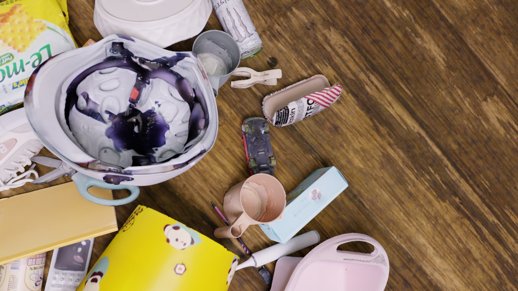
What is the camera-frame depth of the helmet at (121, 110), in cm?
57.5
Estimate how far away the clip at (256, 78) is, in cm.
72.9
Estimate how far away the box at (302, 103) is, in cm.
74.7
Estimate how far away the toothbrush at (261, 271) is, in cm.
69.4
